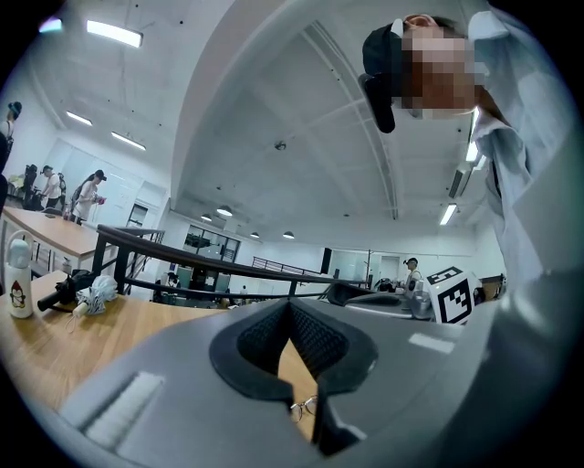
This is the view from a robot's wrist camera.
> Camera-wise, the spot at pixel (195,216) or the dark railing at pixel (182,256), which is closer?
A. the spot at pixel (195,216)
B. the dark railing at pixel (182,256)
B. the dark railing at pixel (182,256)
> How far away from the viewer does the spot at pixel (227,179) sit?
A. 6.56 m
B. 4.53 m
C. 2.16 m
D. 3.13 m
B. 4.53 m
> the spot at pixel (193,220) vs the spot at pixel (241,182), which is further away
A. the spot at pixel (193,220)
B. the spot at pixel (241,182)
A. the spot at pixel (193,220)
